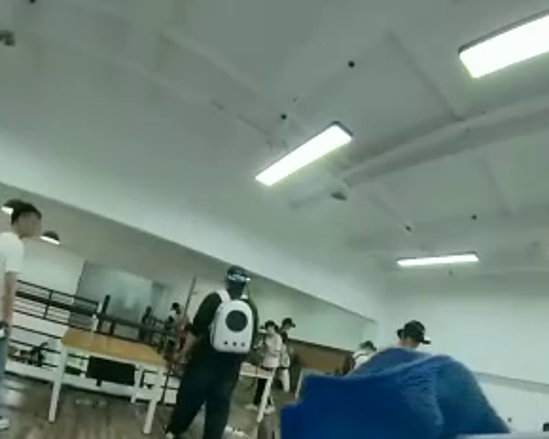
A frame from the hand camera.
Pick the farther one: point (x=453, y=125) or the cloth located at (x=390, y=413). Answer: Looks like point (x=453, y=125).
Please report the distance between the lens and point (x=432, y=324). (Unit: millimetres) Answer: It's 4618 millimetres away.
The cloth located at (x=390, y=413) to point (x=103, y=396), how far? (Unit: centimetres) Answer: Roughly 372.8 centimetres.
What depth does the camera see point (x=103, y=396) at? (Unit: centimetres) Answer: Around 255.2 centimetres.
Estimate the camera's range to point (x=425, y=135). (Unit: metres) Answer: Approximately 2.802 metres.
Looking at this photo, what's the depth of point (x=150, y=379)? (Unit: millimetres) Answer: 3457 millimetres.
